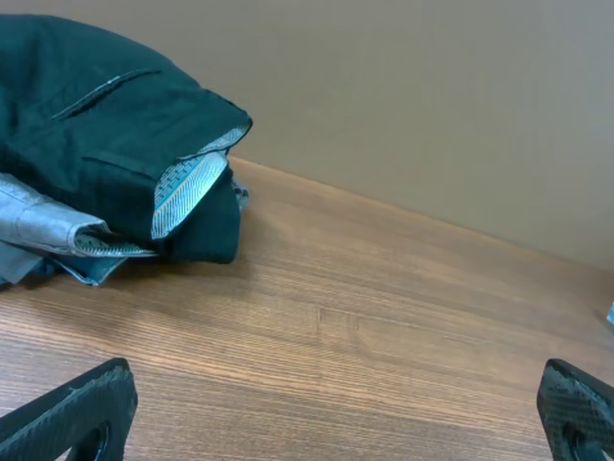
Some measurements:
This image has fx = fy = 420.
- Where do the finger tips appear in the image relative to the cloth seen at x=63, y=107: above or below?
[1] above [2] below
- 2
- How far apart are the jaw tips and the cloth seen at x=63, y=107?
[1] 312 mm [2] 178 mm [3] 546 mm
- 1
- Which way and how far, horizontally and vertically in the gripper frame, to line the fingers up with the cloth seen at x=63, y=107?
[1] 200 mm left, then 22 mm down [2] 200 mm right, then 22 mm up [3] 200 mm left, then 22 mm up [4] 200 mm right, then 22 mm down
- 3
